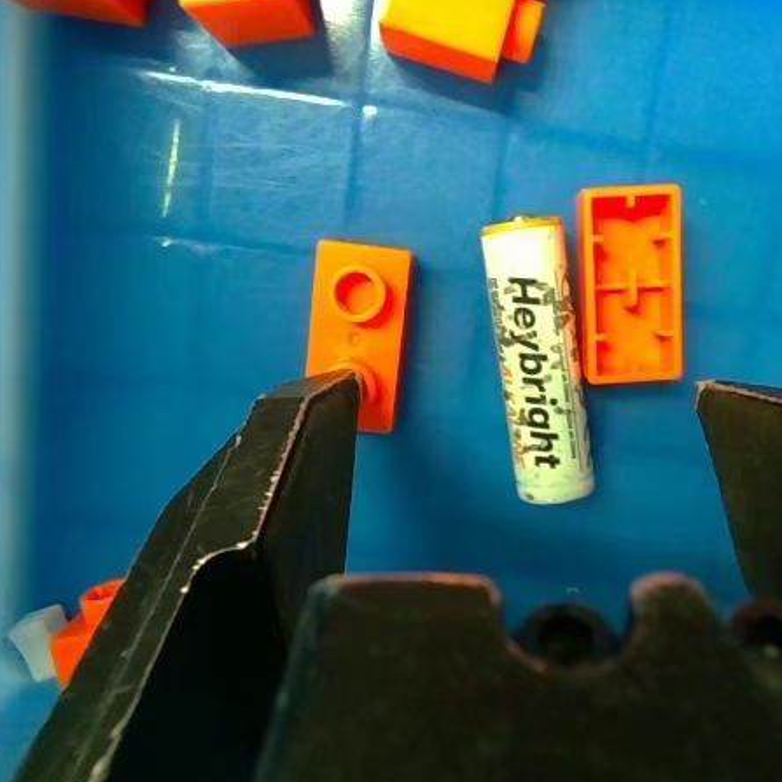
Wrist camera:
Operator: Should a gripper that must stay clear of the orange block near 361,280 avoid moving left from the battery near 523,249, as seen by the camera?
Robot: yes
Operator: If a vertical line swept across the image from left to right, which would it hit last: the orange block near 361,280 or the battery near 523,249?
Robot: the battery
